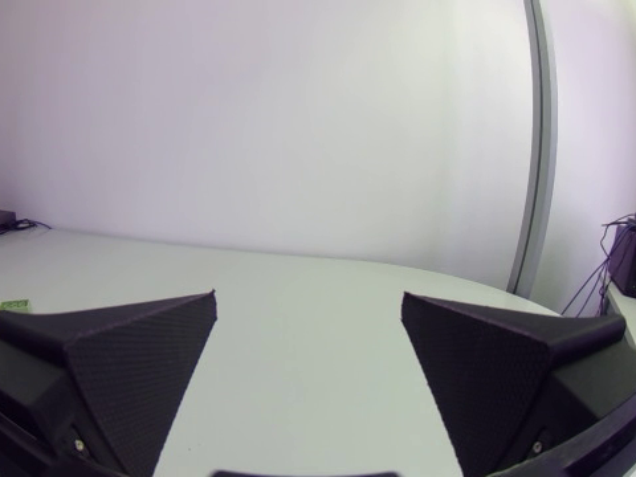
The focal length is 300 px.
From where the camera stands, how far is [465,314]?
7.3 centimetres

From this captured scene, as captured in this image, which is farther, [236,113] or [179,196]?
[179,196]

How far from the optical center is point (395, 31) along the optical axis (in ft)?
2.189

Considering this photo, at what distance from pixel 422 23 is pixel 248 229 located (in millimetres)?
771

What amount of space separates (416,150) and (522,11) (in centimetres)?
71.5

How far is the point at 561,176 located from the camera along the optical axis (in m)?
0.807

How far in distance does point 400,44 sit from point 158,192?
0.790 metres

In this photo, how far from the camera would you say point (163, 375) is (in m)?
0.071

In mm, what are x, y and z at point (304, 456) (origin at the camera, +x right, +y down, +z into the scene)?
(-11, 195, 218)

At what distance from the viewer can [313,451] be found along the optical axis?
0.226 metres

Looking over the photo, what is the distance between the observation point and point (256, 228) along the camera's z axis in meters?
0.793

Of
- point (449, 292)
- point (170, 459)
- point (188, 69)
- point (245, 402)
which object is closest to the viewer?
point (170, 459)

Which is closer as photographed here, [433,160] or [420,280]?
[420,280]

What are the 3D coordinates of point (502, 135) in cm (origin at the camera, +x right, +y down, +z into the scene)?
(56.2, -30.3, 75.2)

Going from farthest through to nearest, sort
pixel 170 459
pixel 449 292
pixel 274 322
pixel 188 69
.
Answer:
1. pixel 188 69
2. pixel 449 292
3. pixel 274 322
4. pixel 170 459

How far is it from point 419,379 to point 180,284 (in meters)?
0.452

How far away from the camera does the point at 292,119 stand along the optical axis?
72.6 cm

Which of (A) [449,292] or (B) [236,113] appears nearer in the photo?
(A) [449,292]

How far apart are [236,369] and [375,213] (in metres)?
0.574

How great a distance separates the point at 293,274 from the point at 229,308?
203mm

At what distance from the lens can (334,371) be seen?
1.141 feet

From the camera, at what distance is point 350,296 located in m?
0.571

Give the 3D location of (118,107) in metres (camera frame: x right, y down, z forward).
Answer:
(-0.585, -0.375, 0.682)
